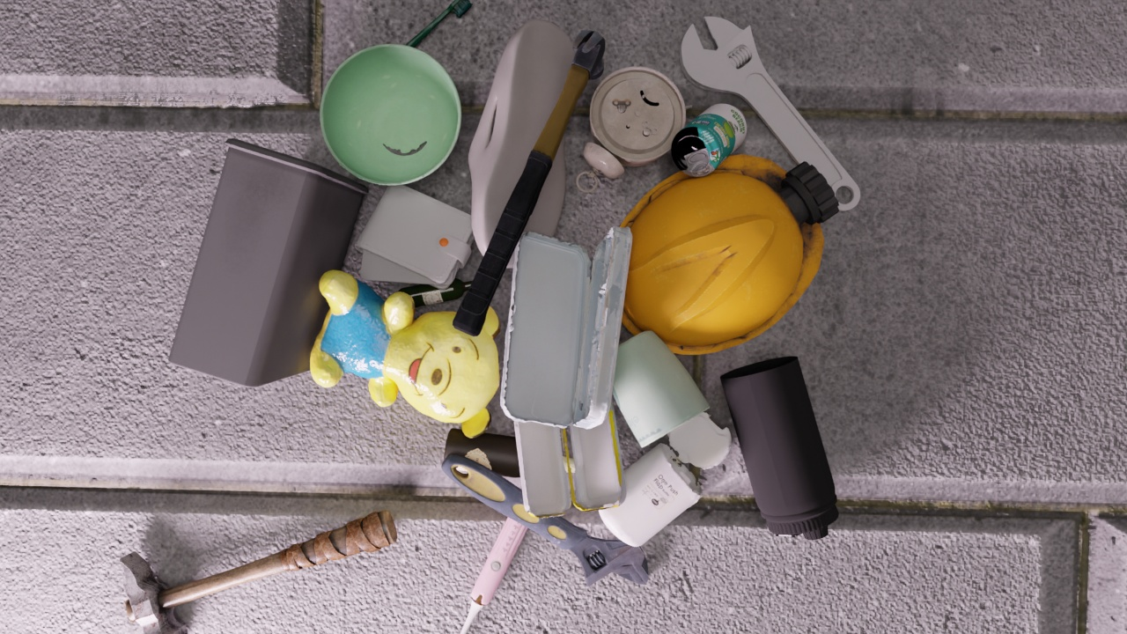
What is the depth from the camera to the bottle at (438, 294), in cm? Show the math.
Edge pixels: (398, 290), (470, 282)
Physical size across the line of sight ~ 8.3 cm
Size in pixels = sqrt((470 - 398)**2 + (290 - 282)**2) = 72 px
Focal length ~ 810 px
Depth = focal length * physical size / size in pixels = 810 * 8.3 / 72 = 93.4 cm
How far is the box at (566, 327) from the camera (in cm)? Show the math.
Edge pixels: (613, 227), (586, 429)
Physical size across the line of sight ~ 21.0 cm
Size in pixels = sqrt((613 - 586)**2 + (429 - 227)**2) = 204 px
Depth = focal length * physical size / size in pixels = 810 * 21.0 / 204 = 83.4 cm
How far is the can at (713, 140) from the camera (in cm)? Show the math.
Edge pixels: (678, 168), (740, 110)
Physical size across the line of sight ~ 9.1 cm
Size in pixels = sqrt((740 - 678)**2 + (168 - 110)**2) = 85 px
Depth = focal length * physical size / size in pixels = 810 * 9.1 / 85 = 86.7 cm
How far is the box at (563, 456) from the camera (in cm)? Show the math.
Edge pixels: (520, 470), (621, 460)
Physical size across the line of sight ~ 11.1 cm
Size in pixels = sqrt((621 - 520)**2 + (470 - 460)**2) = 101 px
Depth = focal length * physical size / size in pixels = 810 * 11.1 / 101 = 89.0 cm
